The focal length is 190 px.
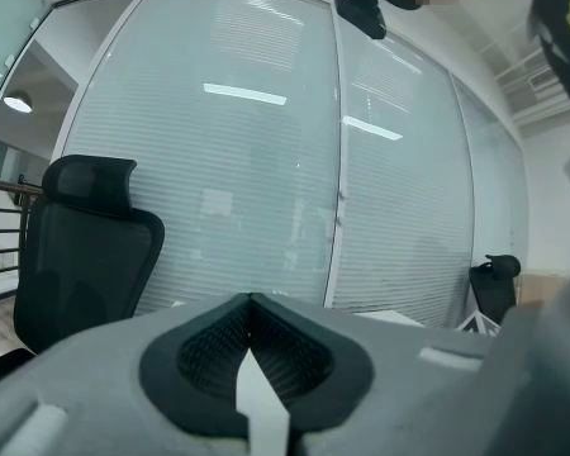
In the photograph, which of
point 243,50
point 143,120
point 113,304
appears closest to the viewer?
point 113,304

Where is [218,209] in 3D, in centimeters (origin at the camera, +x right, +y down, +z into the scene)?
(-21.8, -5.9, 60.0)

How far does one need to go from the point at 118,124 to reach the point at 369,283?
45.33 inches

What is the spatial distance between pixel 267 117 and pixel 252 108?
6.6 cm

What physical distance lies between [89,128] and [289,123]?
78.1cm

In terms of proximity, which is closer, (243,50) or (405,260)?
(243,50)

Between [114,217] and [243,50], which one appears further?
[243,50]

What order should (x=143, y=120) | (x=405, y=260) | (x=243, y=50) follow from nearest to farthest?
(x=143, y=120) < (x=243, y=50) < (x=405, y=260)

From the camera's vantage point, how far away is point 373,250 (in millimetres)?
767

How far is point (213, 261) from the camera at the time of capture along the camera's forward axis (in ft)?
1.97

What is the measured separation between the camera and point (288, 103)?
0.65 metres

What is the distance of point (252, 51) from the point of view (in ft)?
1.96

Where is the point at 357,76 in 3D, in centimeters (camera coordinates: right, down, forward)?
(38.0, -70.9, 74.4)

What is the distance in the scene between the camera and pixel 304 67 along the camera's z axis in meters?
0.67

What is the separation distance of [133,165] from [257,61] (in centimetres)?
64.1

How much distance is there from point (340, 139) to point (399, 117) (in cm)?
42.9

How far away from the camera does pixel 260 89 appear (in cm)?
61.6

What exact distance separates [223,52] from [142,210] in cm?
71.1

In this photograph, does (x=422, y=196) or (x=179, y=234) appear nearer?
(x=179, y=234)

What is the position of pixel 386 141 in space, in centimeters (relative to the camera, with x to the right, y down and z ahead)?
(47.6, -37.9, 78.5)

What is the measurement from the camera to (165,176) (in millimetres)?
541

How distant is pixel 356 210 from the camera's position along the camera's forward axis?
737mm

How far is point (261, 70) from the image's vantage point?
0.61 m
